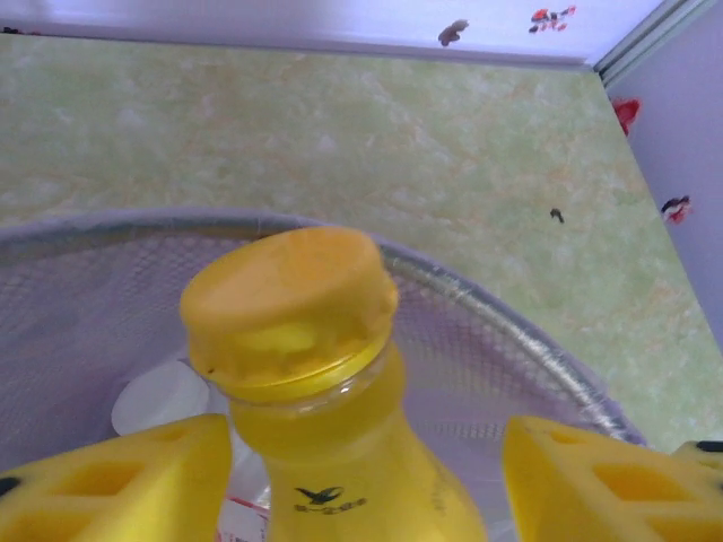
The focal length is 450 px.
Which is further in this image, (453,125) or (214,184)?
(453,125)

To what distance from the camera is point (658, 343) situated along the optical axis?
0.53m

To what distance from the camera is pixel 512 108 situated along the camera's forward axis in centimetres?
57.8

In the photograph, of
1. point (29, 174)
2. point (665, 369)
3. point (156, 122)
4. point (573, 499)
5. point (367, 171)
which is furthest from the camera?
point (665, 369)

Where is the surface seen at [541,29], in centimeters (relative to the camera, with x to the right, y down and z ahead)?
(24.2, -32.3, 59.0)

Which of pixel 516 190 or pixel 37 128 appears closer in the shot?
pixel 37 128

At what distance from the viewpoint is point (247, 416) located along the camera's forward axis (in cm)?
8.0

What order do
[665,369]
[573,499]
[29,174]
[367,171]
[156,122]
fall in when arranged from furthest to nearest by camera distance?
1. [665,369]
2. [367,171]
3. [156,122]
4. [29,174]
5. [573,499]

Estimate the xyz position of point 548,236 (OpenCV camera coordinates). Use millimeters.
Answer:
(222, -41, 526)

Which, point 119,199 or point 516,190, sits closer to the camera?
point 119,199

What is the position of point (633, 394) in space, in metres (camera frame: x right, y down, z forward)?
(0.305, 0.139, 0.493)

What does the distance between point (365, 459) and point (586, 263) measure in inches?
20.57

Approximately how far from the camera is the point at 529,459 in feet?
0.25

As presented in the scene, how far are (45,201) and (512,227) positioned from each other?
1.497 ft

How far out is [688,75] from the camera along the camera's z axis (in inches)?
24.34

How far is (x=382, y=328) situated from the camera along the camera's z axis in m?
0.08

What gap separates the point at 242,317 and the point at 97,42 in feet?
1.53

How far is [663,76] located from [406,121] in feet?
1.42

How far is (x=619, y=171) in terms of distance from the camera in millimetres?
613

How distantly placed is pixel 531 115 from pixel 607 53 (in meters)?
0.22

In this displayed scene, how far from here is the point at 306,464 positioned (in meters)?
0.09

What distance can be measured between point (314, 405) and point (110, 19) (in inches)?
19.14

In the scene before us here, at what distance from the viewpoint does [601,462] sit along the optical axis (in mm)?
67
